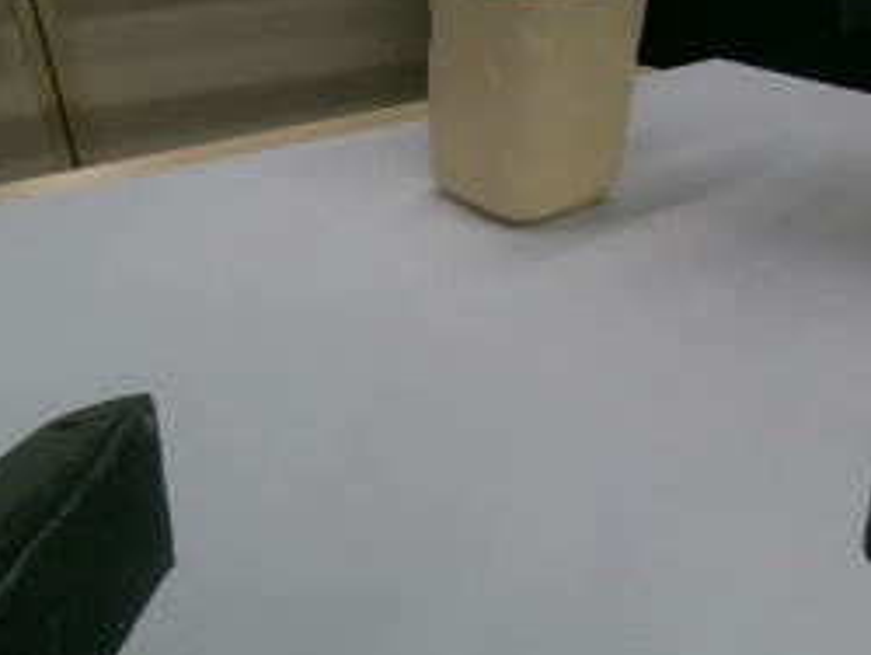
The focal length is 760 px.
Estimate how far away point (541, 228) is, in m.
0.376
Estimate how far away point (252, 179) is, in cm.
42.3
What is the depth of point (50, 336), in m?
0.287
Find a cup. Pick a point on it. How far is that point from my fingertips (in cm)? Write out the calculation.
Where the fingertips would meet: at (508, 423), depth ≈ 11.4 cm
Cup: at (531, 57), depth ≈ 32.4 cm
Ahead = object depth - fingertip depth = 32.4 - 11.4 = 21.0 cm
Right of the fingertips ≈ 2.8 cm
Down from the fingertips ≈ -14.3 cm
Straight-line distance = √(ahead² + right² + down²) = √(21.0² + 2.8² + (-14.3)²) = 25.6 cm
